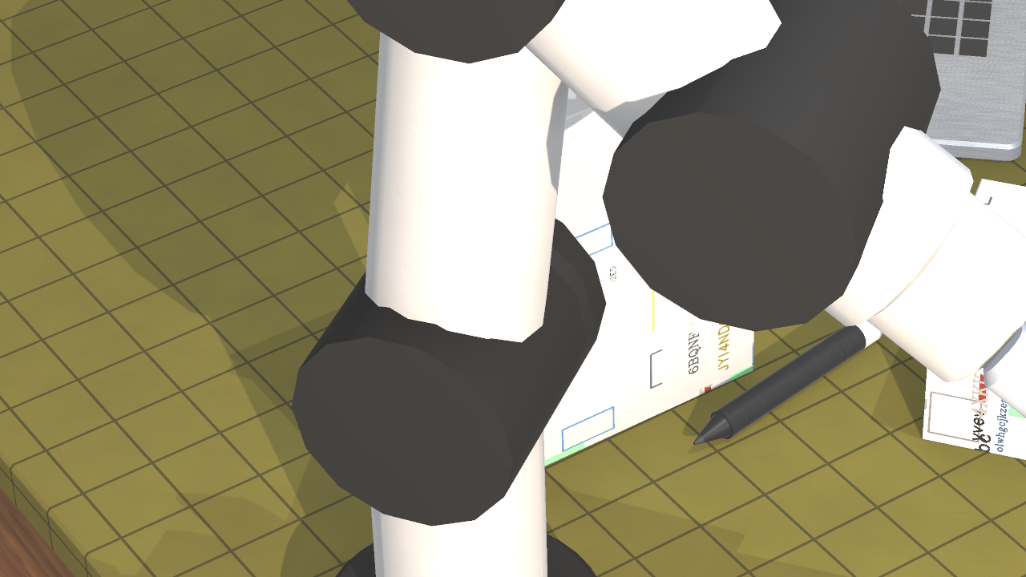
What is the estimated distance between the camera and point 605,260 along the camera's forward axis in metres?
1.72

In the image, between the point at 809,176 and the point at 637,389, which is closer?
the point at 809,176

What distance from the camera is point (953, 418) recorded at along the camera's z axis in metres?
1.77

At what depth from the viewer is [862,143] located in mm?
1343

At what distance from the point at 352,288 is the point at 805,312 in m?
0.57

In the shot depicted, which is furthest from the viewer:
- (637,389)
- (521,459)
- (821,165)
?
(637,389)

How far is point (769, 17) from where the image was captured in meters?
1.36

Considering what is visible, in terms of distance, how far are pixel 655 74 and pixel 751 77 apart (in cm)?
3.8

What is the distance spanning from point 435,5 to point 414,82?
62 mm

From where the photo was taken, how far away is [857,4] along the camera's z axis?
138.3 centimetres

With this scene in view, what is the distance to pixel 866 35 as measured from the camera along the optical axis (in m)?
1.37

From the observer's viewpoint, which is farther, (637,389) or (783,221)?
(637,389)

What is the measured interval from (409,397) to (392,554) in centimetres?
12.4

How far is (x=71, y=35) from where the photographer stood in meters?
2.09

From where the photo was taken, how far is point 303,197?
6.417 ft

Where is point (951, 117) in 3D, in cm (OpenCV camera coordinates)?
(25.0, -9.8, 197.9)

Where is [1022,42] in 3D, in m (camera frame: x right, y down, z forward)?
(0.299, -0.144, 2.034)

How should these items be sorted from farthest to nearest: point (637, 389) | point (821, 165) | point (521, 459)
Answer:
point (637, 389) → point (521, 459) → point (821, 165)

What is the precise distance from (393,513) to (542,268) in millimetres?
136

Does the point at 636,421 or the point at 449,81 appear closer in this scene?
the point at 449,81

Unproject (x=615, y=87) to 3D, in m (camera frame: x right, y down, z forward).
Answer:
(0.040, -0.079, 1.358)

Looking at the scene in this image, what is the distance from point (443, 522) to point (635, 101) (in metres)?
0.26

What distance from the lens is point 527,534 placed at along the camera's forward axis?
1.58 meters
